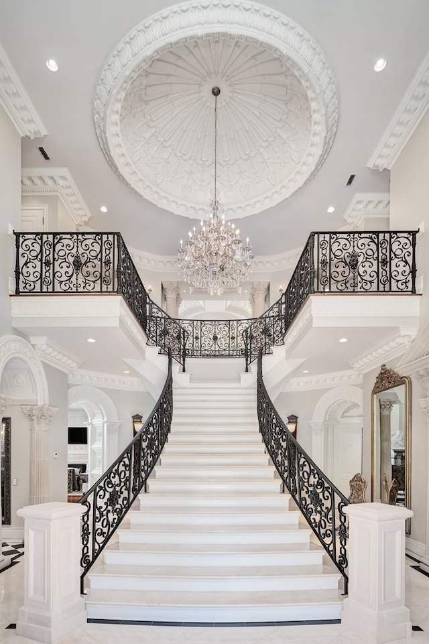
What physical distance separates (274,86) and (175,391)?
570 cm

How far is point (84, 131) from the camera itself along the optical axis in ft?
23.0

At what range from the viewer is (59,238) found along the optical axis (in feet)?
22.2

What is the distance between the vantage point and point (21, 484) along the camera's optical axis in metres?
7.89

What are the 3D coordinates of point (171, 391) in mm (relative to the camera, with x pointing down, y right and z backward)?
(1292, -797, -8781)

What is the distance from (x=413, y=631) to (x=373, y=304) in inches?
147

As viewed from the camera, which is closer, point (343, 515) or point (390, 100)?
point (343, 515)

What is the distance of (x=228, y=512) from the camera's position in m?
5.68

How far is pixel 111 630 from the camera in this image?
3.95 m

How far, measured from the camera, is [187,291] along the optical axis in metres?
13.9

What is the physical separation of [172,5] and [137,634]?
20.6 feet

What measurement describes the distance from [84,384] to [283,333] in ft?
16.7

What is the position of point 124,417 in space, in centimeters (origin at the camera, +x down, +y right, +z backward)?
(248, -234, -1216)

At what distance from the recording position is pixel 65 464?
363 inches

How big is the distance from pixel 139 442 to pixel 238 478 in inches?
60.2

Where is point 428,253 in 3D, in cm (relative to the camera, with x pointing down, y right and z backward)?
(-90, 283, -619)

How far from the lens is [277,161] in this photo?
29.3 feet

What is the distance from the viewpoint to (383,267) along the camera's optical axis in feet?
21.9

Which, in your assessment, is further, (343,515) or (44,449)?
(44,449)

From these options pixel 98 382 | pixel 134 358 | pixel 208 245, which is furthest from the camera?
pixel 98 382

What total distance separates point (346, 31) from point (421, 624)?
6.12 metres

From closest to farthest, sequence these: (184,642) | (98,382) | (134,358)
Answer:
(184,642) → (134,358) → (98,382)
